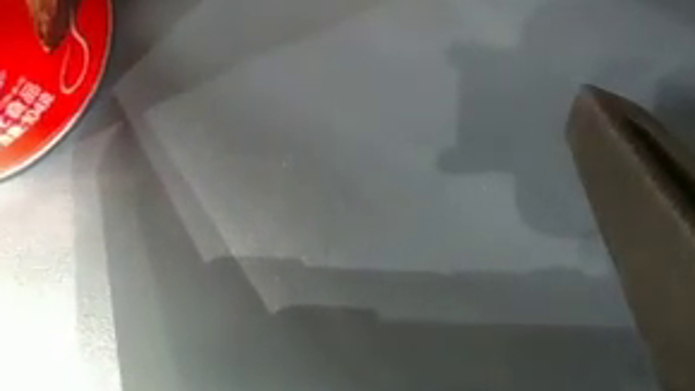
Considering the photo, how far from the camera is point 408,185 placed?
15.4cm

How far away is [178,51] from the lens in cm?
16.0

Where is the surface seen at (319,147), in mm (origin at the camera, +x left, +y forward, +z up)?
(6, 156, 9)

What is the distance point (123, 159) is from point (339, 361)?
0.191 feet

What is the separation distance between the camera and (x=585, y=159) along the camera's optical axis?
0.413 ft

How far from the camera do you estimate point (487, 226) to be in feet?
0.498

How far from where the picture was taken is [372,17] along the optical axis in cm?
16.0

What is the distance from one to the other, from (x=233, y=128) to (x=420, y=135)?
0.120 ft

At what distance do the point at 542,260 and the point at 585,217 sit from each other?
1.1 centimetres

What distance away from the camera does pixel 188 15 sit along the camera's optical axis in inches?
6.36

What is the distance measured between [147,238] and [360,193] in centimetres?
4.3

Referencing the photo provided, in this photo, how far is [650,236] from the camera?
0.108 metres

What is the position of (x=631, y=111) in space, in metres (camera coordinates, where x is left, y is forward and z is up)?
(-0.039, 0.120, 0.012)

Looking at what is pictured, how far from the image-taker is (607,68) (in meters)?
0.157

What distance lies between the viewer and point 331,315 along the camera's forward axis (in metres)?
0.150

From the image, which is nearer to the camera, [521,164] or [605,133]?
[605,133]

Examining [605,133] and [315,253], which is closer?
[605,133]

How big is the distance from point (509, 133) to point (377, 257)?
0.034 metres

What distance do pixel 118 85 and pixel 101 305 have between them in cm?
4.6

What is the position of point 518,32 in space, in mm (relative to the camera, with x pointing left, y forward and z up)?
(-32, 159, 32)
